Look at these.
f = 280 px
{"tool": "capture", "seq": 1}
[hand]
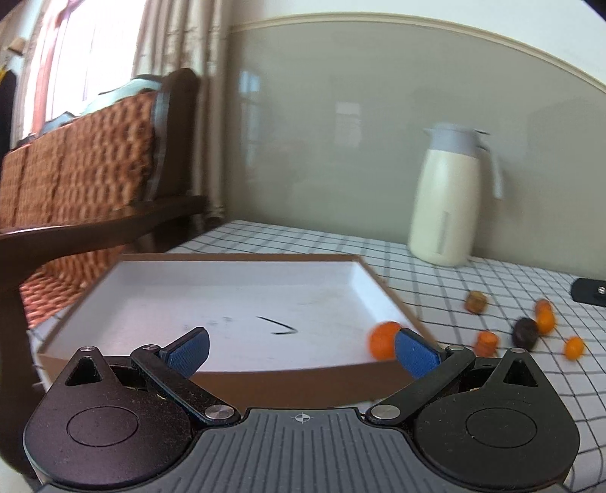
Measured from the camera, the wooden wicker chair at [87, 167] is 586 mm away.
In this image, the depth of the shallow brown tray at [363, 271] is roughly 357 mm.
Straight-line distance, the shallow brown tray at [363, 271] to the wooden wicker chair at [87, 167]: 766 mm.
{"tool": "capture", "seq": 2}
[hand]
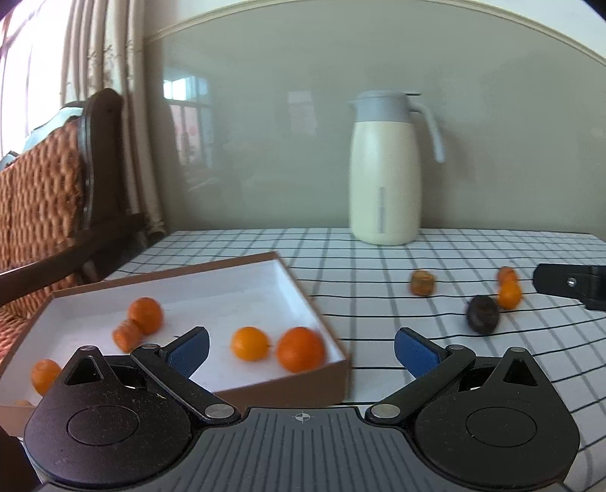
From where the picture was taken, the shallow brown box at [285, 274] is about 316 mm away.
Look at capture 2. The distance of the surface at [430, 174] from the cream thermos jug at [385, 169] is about 180 mm.
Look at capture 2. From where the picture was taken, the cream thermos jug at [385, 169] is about 431 mm away.
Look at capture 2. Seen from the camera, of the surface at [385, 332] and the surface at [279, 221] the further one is the surface at [279, 221].
